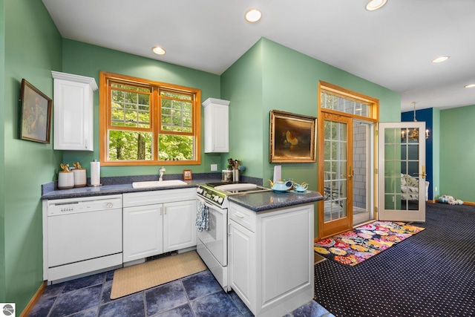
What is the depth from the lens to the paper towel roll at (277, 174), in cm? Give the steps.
Edges: (277, 165), (277, 181)
Actual size across the line of sight ~ 21.3 cm
Size in the image = 181 - 165 = 16 px
Focal length ~ 180 px
Distance = focal length * actual size / size in the image = 180 * 21.3 / 16 = 239.6 cm
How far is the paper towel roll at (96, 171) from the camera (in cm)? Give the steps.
Edges: (95, 159), (95, 186)
Actual size across the line of sight ~ 35.0 cm
Size in the image = 186 - 159 = 27 px
Distance = focal length * actual size / size in the image = 180 * 35.0 / 27 = 233.3 cm
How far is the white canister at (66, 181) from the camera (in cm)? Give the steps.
Edges: (65, 171), (65, 189)
Actual size across the line of sight ~ 20.5 cm
Size in the image = 189 - 171 = 18 px
Distance = focal length * actual size / size in the image = 180 * 20.5 / 18 = 205.0 cm
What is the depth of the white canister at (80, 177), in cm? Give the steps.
Edges: (79, 168), (79, 187)
Actual size across the line of sight ~ 23.5 cm
Size in the image = 187 - 168 = 19 px
Distance = focal length * actual size / size in the image = 180 * 23.5 / 19 = 222.6 cm
